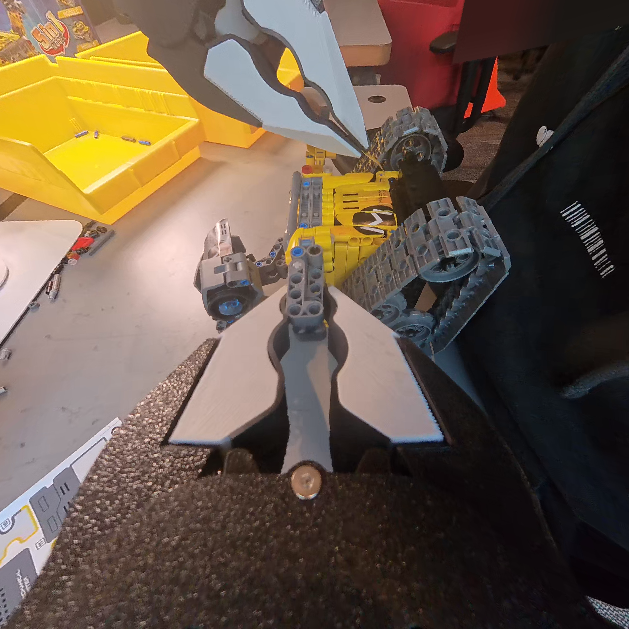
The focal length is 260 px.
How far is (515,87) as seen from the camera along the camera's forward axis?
2330 millimetres

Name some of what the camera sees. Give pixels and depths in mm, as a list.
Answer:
- black speckled housing [272,544]: 44 mm

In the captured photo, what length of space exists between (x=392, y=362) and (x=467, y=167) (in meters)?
2.050

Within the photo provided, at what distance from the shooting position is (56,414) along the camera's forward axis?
0.209 m

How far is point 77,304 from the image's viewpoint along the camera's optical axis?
0.885 feet

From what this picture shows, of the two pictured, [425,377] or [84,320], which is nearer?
[425,377]

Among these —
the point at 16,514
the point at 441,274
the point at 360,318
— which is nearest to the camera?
the point at 360,318

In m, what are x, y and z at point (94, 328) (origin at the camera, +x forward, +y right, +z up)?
(0.253, -0.211, -0.014)

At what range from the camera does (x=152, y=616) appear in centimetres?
3.7

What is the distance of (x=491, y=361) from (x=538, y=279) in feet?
0.206

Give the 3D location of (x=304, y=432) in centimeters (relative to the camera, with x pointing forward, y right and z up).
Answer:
(19.5, -0.7, -8.8)

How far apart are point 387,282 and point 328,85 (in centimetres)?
11.2

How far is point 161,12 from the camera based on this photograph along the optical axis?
0.137 m

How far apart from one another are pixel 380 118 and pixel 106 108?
46.4 cm

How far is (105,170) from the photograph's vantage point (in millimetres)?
410

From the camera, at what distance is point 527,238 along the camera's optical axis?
18.3 cm

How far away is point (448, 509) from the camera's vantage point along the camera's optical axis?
0.048 meters

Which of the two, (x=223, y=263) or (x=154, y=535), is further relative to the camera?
(x=223, y=263)
